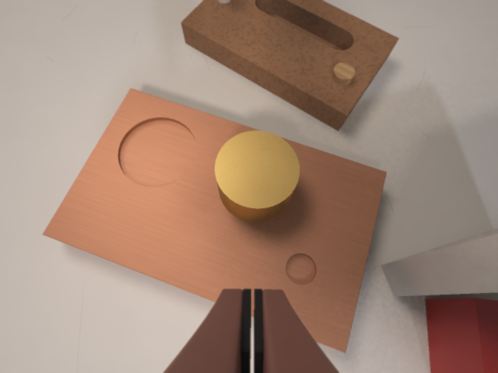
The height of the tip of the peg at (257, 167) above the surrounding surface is 3.1 cm.
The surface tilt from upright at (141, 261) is 90 deg.
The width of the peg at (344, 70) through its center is 1.5 cm.
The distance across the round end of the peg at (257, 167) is 4.7 cm.
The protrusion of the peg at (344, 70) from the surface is 0.6 cm.
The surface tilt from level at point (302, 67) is 0 deg.
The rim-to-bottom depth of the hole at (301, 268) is 0.4 cm.
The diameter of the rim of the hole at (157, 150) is 5.2 cm.
